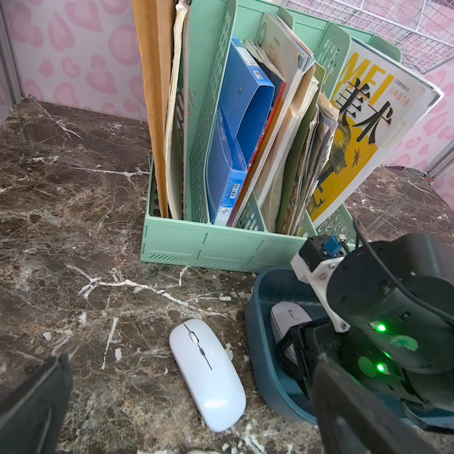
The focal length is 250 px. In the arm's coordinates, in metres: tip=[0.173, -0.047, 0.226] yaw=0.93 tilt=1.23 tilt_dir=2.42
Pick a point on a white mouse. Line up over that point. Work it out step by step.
White mouse: pixel (211, 379)
Spot straight below the gripper: (141, 437)
Offset right in the image ≈ 0.067 m
Offset up in the image ≈ 0.045 m
Image right, in the arm's axes = (cos(yaw), sin(yaw)) = (cos(0.93), sin(0.93)) = (0.598, 0.802)
Image up, in the arm's axes = (-sin(yaw), cos(yaw)) = (-0.802, 0.598)
Move = offset right × image right + offset up × image up = 0.067 × (0.598, 0.802) + 0.045 × (-0.802, 0.598) = (0.004, 0.081) m
Target = tip + move = (0.173, -0.047) + (0.004, 0.081) = (0.177, 0.034) m
Length of the move = √(0.004² + 0.081²) = 0.081 m
Lined up to begin with (within 0.02 m)? 0.081 ≥ 0.02, so no
